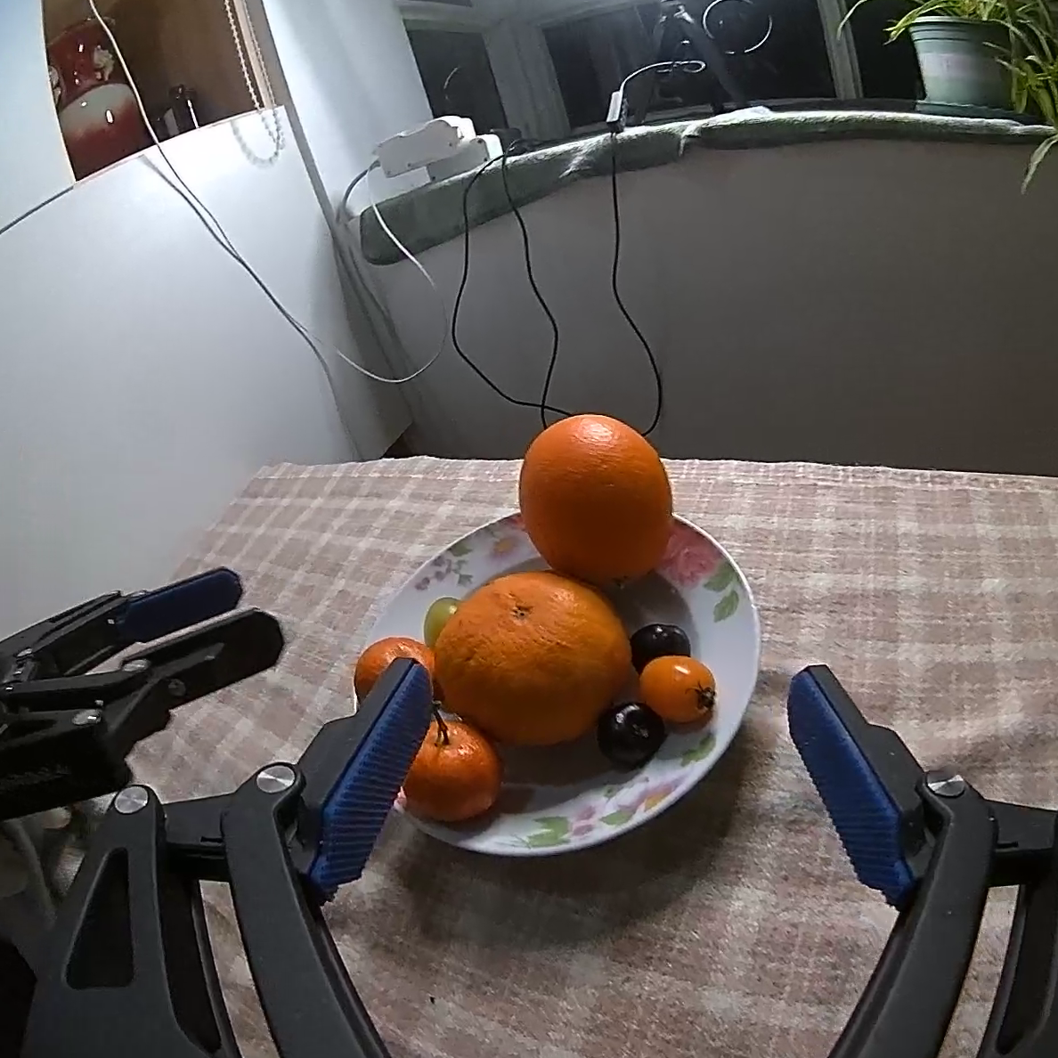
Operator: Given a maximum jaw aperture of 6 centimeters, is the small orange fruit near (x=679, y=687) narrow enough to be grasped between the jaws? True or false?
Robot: true
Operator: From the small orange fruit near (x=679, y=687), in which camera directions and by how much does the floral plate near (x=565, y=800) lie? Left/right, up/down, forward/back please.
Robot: 4.0 centimeters to the left, 4.5 centimeters down and 0.0 centimeters back
